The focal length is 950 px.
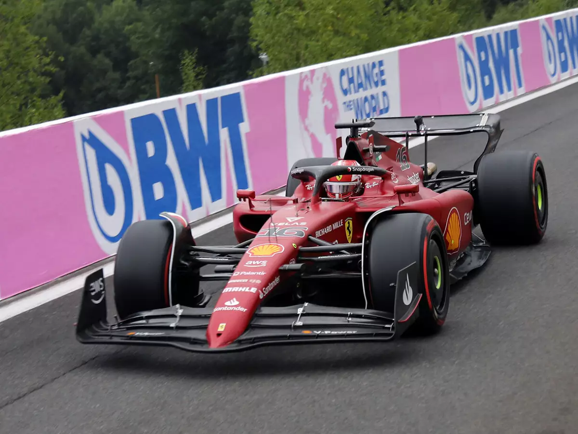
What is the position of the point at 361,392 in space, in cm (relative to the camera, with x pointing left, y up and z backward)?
(-39, -96, -520)

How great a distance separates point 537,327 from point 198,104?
18.4ft

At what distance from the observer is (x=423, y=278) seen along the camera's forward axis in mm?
5891

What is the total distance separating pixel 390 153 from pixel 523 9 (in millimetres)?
45760

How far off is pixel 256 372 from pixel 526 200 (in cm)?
331

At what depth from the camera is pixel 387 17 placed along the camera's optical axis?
133 feet

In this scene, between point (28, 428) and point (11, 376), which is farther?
point (11, 376)

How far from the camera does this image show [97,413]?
5.33m

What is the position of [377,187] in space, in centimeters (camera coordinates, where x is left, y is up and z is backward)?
(-69, 23, -736)

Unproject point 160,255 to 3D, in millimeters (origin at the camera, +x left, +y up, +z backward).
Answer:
(885, -263, -6523)

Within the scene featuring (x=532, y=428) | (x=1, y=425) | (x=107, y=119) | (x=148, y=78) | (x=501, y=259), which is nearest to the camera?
(x=532, y=428)

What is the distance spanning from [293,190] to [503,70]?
11.3m

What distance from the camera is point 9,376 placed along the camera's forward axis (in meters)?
6.25

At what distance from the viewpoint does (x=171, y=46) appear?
241 feet

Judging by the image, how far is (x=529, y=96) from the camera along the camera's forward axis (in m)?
19.4

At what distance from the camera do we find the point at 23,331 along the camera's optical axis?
734 centimetres

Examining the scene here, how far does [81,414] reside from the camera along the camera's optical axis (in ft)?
17.5

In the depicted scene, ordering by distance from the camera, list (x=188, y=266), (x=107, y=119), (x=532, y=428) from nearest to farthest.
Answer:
(x=532, y=428)
(x=188, y=266)
(x=107, y=119)

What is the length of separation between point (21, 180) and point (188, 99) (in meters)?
2.66

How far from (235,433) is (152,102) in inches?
230

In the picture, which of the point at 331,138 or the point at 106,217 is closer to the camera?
the point at 106,217

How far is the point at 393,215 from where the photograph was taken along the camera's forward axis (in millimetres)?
6230

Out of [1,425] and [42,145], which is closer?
[1,425]
